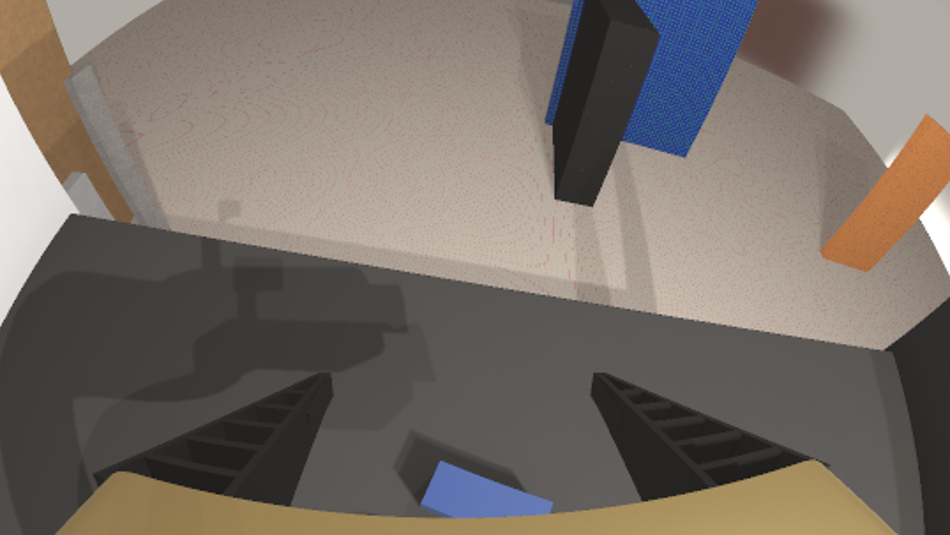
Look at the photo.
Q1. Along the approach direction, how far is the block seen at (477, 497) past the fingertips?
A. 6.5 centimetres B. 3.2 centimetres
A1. A

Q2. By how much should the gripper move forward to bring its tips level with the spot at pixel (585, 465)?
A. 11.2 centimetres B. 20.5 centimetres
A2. A

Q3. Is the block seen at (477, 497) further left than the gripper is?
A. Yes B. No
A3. B

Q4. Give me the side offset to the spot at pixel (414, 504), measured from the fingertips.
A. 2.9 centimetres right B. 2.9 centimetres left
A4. B

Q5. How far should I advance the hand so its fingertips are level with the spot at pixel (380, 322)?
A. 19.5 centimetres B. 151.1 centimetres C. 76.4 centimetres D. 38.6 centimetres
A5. A

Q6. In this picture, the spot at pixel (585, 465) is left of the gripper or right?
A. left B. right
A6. B

